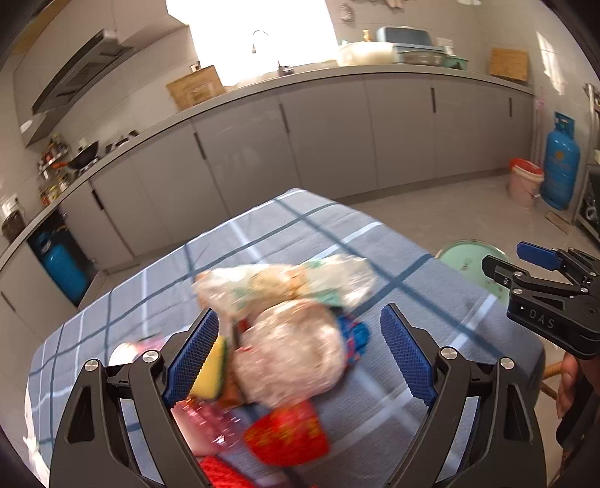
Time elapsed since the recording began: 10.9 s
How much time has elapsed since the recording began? 10.9 s
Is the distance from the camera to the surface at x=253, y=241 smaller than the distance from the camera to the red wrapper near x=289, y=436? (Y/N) N
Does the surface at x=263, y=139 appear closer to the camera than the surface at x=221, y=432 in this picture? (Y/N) N
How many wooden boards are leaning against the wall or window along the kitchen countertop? There are two wooden boards along the countertop.
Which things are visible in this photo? The photo shows a table with a cloth and assorted wrappers and packages, grey kitchen cabinets, a countertop, a range hood, a bucket, a blue gas cylinder and black gripper parts.
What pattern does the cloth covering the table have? The cloth has a checked pattern of crossing dark and light stripes.
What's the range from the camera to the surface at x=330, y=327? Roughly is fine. 175 mm
